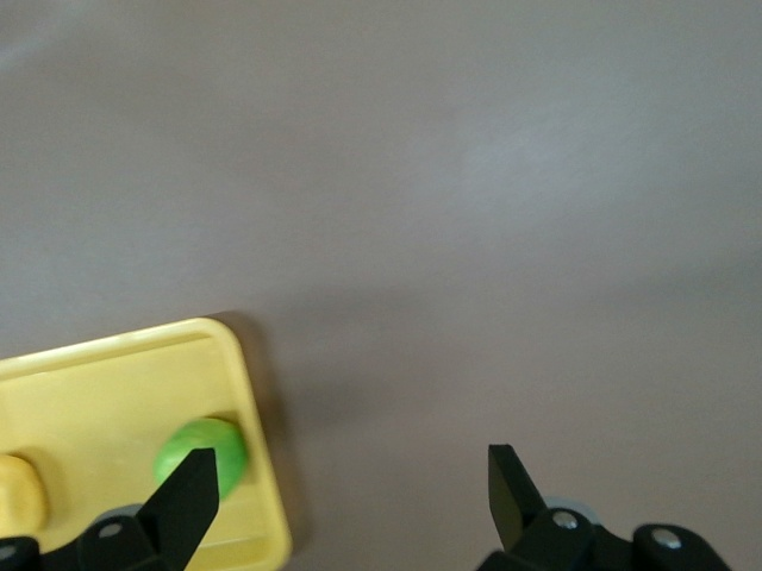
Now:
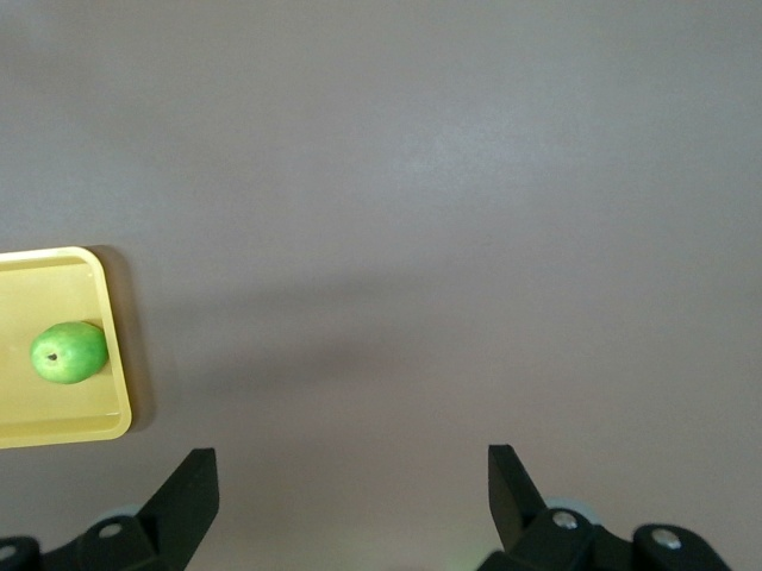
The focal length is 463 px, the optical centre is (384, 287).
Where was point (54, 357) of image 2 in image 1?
hidden
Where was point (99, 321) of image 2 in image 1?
[232, 413]
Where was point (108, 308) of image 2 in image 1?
[250, 396]
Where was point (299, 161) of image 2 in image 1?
[493, 163]
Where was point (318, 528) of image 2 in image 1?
out of view
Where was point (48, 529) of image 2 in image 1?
out of view
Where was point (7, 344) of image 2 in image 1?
[114, 455]
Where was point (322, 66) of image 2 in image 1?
[515, 29]
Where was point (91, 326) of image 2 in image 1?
[222, 422]
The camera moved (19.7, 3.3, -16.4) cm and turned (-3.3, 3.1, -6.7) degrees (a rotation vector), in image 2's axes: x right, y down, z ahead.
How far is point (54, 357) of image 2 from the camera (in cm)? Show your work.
Match in image 1: hidden, so can't triangulate
Depth by eye ≈ 55.4 cm
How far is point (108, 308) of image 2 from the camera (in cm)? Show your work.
Match in image 1: (250, 396)
Lens distortion: small
With the camera's turn undone = (250, 396) rotated by (3.3, -3.1, 6.7) degrees = (214, 352)
Disparity in x = 214 - 108 = 106 px
Pixels from centre = 214 - 384 = -170 px
Depth = (focal length * move right - pixels from centre * move ahead) / disparity = (463 * 19.7 - (-170) * (-16.4)) / 106 = (9121.1 - 2788) / 106 = 6333.1 / 106 = 59.7 cm
